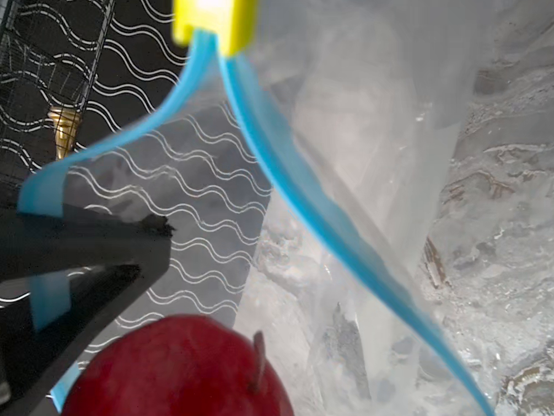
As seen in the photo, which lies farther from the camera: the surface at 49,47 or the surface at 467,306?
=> the surface at 49,47
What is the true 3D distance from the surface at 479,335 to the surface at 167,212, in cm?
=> 43.0 cm
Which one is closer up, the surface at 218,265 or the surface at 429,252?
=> the surface at 429,252
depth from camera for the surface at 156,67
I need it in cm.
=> 53.9 cm
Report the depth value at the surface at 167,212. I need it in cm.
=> 55.4 cm
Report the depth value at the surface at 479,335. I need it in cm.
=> 27.2 cm
